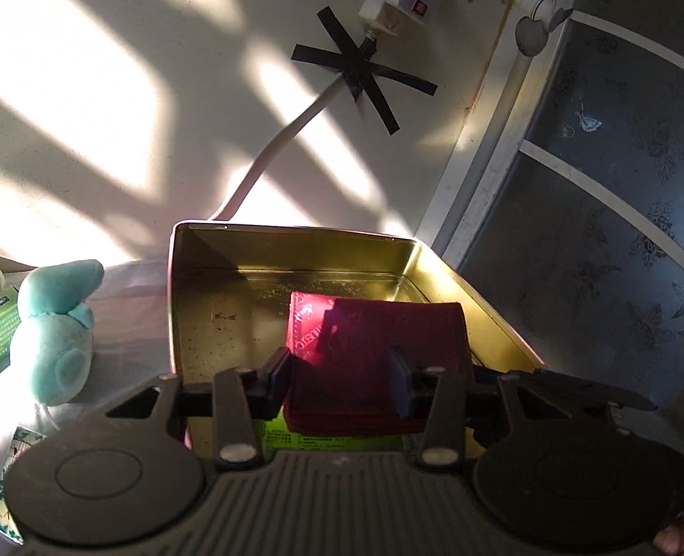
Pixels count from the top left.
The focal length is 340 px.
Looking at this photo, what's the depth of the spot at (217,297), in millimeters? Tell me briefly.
It's about 323 millimeters away.

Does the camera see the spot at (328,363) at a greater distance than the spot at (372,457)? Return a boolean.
True

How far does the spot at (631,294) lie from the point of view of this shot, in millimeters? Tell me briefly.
It's 370 millimeters away.

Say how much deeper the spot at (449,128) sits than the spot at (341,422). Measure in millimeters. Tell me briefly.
My estimate is 371 millimeters.

